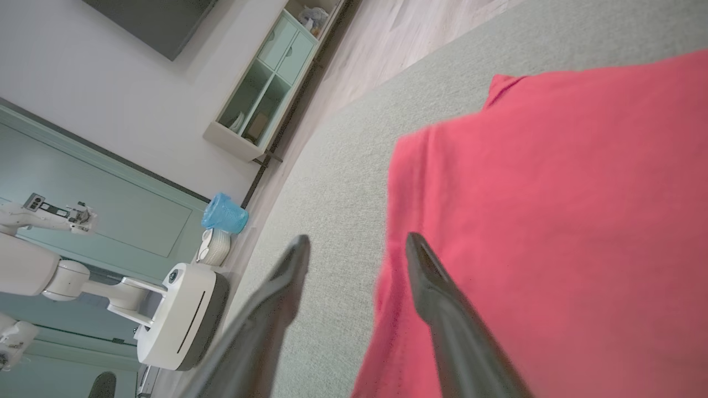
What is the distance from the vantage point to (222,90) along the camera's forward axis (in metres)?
1.990

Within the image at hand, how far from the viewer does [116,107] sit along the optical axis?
1694 mm

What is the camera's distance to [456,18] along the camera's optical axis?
1018mm

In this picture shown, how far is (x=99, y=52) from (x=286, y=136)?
4.103 feet

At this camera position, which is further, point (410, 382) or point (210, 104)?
point (210, 104)

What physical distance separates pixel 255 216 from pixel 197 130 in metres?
0.774

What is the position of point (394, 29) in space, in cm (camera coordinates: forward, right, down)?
(145.5, 21.4, -104.1)

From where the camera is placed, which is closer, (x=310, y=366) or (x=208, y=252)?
(x=310, y=366)

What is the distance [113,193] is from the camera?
6.188 feet

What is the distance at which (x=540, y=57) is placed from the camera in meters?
0.169

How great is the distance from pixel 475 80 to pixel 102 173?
8.127ft

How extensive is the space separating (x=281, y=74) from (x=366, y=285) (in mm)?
2069

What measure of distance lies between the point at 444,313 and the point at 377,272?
130 mm

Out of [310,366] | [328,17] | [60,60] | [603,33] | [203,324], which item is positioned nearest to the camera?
[603,33]

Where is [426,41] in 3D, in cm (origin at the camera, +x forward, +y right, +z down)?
(111.0, 29.8, -74.1)

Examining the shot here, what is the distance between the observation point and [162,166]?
1.870 m

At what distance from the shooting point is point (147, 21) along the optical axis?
5.333 ft

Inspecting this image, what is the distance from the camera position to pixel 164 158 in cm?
186.6

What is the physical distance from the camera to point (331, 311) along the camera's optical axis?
225 mm

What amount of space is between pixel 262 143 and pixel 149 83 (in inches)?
32.34

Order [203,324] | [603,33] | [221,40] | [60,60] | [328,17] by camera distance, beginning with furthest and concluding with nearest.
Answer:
[328,17]
[221,40]
[60,60]
[203,324]
[603,33]

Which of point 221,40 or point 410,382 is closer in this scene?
point 410,382

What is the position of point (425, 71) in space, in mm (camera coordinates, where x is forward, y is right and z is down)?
(283, 74, -157)
